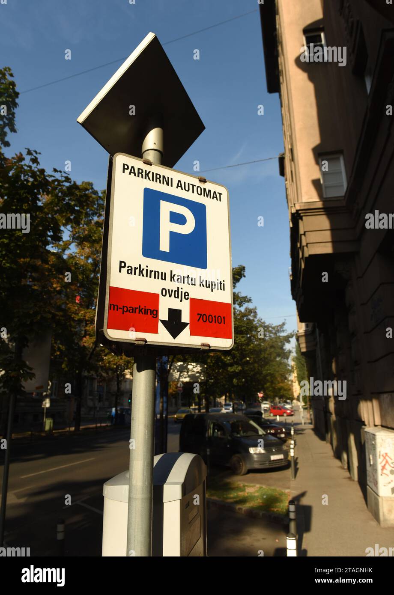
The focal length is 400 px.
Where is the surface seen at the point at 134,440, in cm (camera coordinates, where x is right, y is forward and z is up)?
(-27, 176, -63)

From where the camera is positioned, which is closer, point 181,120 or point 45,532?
point 181,120

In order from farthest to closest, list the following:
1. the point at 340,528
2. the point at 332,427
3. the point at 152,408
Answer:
the point at 332,427, the point at 340,528, the point at 152,408

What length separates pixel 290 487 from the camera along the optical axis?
35.1ft

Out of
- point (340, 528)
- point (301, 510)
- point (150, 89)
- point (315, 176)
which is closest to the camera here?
point (150, 89)

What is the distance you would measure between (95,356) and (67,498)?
19.4 metres

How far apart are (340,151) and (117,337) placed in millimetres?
11656

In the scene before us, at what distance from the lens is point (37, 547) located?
6.38 m

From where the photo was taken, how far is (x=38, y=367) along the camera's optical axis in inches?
244

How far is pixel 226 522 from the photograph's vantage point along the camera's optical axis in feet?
25.2

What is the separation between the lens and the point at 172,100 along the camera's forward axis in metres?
2.29

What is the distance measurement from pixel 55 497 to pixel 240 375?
1785cm

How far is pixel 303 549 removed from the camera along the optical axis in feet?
19.3

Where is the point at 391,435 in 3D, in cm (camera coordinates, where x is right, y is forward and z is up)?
(347, 718, -246)

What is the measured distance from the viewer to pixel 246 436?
13820 millimetres

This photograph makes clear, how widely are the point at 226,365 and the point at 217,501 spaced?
13713 millimetres

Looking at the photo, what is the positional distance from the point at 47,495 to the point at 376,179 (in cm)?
1046

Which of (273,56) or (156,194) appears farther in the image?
(273,56)

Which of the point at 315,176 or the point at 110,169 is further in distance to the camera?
the point at 315,176

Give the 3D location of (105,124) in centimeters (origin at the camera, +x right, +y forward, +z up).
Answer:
(-51, 224, 96)

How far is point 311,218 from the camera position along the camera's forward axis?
1047 cm

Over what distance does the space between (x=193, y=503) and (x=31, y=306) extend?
457 centimetres

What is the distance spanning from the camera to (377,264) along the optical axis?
790cm
